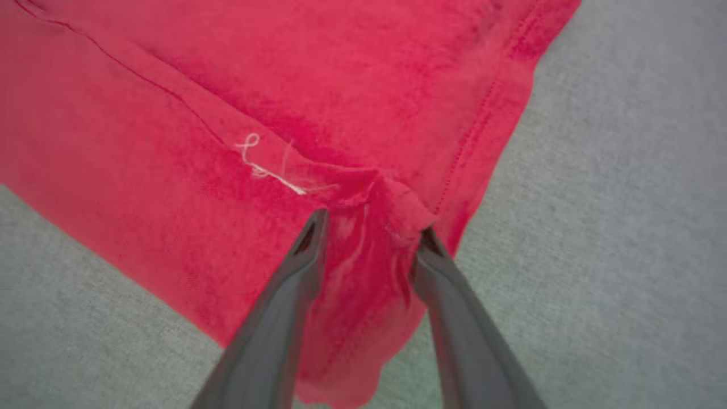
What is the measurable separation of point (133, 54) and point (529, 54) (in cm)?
19.7

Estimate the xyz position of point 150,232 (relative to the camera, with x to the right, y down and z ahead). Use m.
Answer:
(-0.093, 0.014, 0.121)

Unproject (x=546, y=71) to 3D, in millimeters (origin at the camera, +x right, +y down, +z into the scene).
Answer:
(92, -64, 137)

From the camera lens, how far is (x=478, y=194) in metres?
0.122

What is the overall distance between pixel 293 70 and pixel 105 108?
92 millimetres

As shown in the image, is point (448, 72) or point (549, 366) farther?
point (448, 72)

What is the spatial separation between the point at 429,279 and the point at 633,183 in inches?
4.81

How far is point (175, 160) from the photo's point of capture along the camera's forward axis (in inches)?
4.97

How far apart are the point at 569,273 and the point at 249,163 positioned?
148 millimetres

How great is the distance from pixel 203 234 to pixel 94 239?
0.050 meters

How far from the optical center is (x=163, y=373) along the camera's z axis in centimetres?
11.2

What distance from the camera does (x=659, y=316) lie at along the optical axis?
11.7 centimetres

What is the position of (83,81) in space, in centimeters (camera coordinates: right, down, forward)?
(-13.7, -5.9, 13.2)

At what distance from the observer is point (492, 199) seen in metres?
0.122

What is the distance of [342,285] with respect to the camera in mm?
113

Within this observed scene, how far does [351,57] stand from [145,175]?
0.111 metres

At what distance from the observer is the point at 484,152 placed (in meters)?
0.127

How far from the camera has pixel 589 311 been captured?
0.116 meters

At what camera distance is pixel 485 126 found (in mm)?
129

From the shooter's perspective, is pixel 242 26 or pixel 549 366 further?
pixel 242 26
